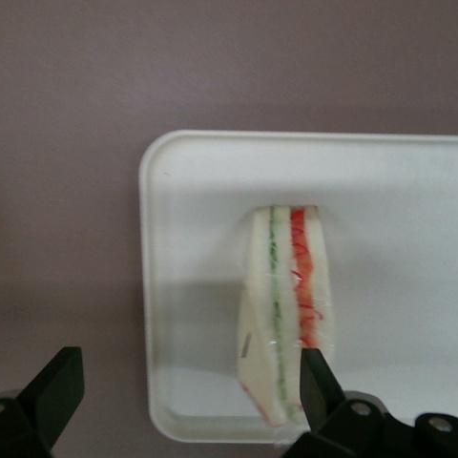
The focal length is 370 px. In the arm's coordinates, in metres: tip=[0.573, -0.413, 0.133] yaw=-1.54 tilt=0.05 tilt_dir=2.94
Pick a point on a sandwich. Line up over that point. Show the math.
Sandwich: pixel (284, 315)
Going straight down, the gripper lands at: (207, 262)
Error right in the picture ≈ 0.052 m
Error up in the picture ≈ -0.018 m
Picture right, in the arm's axes = (cos(yaw), sin(yaw)) = (cos(-1.54), sin(-1.54)) = (0.031, -1.000)
Picture up, in the arm's axes = (-sin(yaw), cos(yaw)) = (1.000, 0.031)
Move = error right × picture right + error up × picture up = 0.052 × (0.031, -1.000) + (-0.018) × (1.000, 0.031) = (-0.016, -0.053) m
Goal = tip + move = (0.573, -0.413) + (-0.016, -0.053) = (0.557, -0.466) m
Length of the move = √((-0.016)² + (-0.053)²) = 0.055 m
Lined up before the move (within 0.02 m)? 0.055 ≥ 0.02, so no
